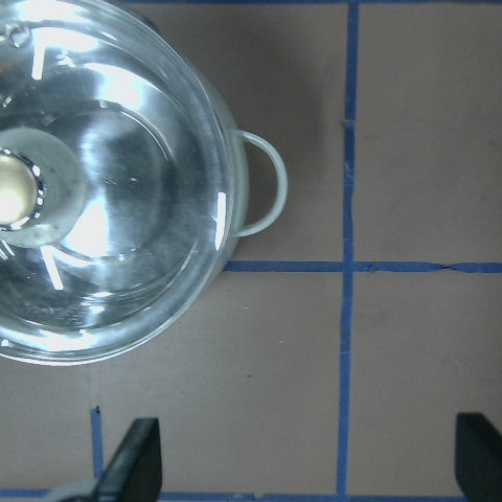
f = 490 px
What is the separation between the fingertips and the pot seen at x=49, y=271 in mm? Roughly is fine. 290 mm away.
